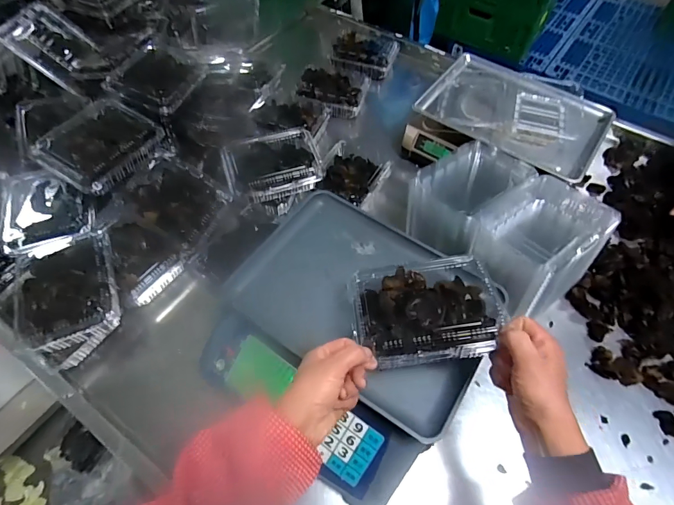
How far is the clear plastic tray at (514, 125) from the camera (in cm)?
77.3
